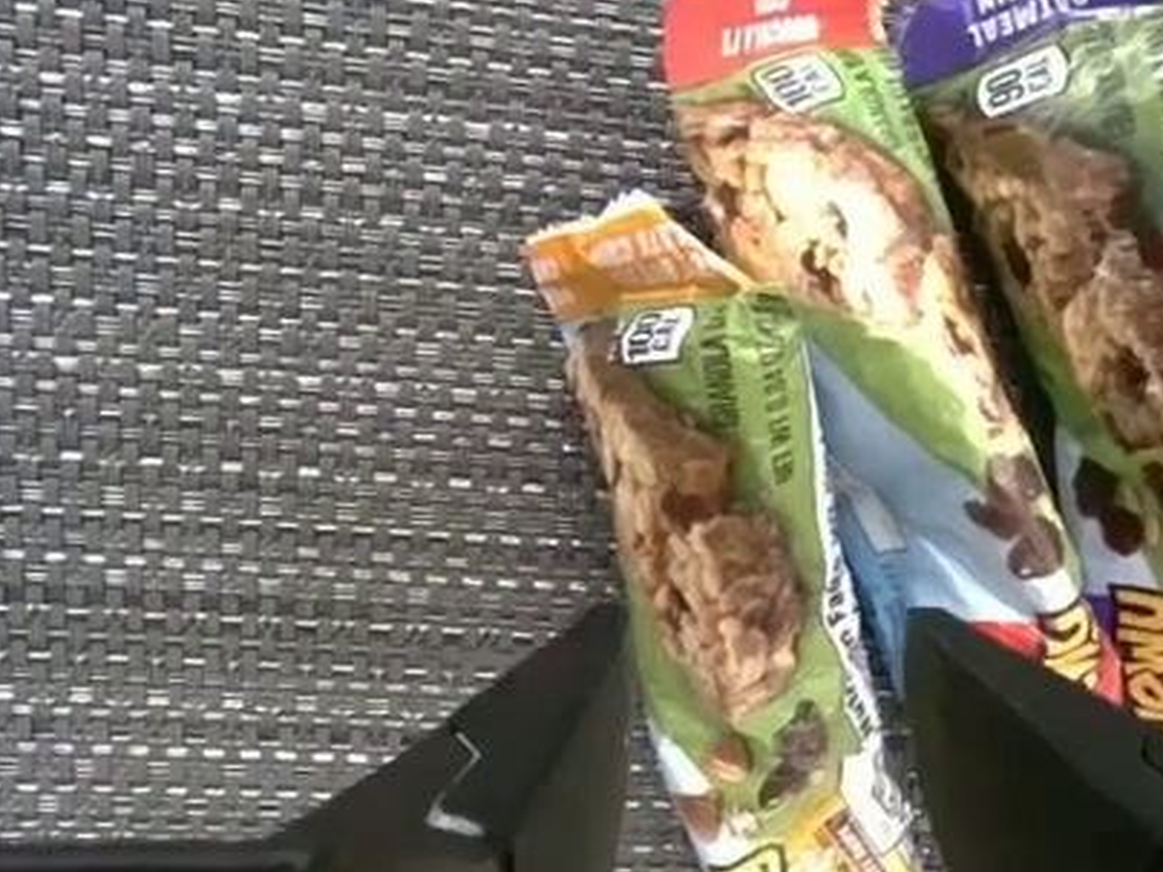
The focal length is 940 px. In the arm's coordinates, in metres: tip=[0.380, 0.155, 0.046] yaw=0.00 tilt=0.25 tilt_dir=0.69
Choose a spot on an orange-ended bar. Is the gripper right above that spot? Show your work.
Orange-ended bar: at (706, 505)
Spot straight below the gripper: (758, 630)
Error right in the picture ≈ -0.006 m
Error up in the picture ≈ 0.017 m
Picture right, in the arm's axes = (cos(yaw), sin(yaw)) = (cos(0.00), sin(0.00)) = (1.000, 0.000)
Picture up, in the arm's axes = (-sin(yaw), cos(yaw)) = (0.000, 1.000)
Move = error right × picture right + error up × picture up = -0.006 × (1.000, 0.000) + 0.017 × (0.000, 1.000) = (-0.006, 0.017) m
Target = tip + move = (0.380, 0.155) + (-0.006, 0.017) = (0.374, 0.172) m
Length of the move = √((-0.006)² + 0.017²) = 0.018 m
Lined up (within 0.02 m)? 0.018 < 0.02, so yes
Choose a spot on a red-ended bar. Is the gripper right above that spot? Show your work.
Red-ended bar: at (836, 188)
Spot straight below the gripper: (758, 630)
Error right in the picture ≈ 0.010 m
Error up in the picture ≈ 0.053 m
Picture right, in the arm's axes = (cos(yaw), sin(yaw)) = (cos(0.00), sin(0.00)) = (1.000, 0.000)
Picture up, in the arm's axes = (-sin(yaw), cos(yaw)) = (0.000, 1.000)
Move = error right × picture right + error up × picture up = 0.010 × (1.000, 0.000) + 0.053 × (0.000, 1.000) = (0.010, 0.053) m
Target = tip + move = (0.380, 0.155) + (0.010, 0.053) = (0.390, 0.208) m
Length of the move = √(0.010² + 0.053²) = 0.054 m
Lined up (within 0.02 m)? 0.054 ≥ 0.02, so no
